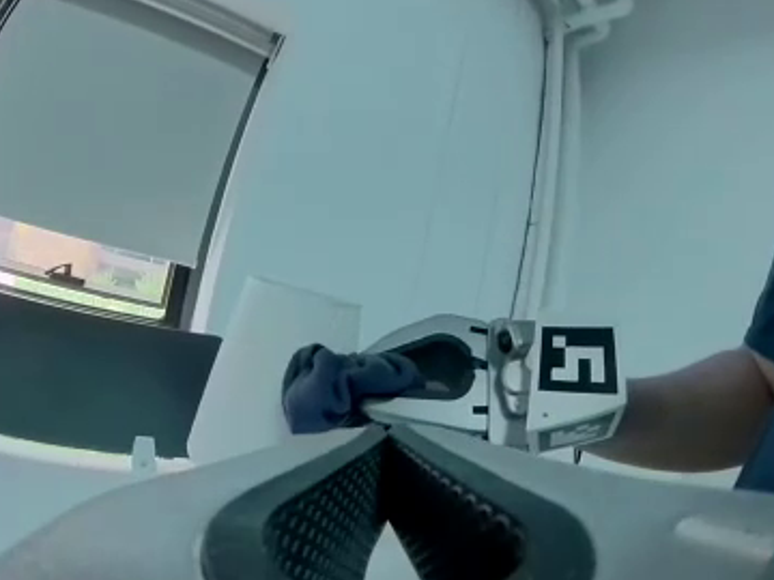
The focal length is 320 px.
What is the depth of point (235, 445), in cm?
24.4
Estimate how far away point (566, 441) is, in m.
0.197
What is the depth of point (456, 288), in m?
1.036
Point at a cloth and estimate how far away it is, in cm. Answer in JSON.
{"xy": [327, 385], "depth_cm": 20.9}
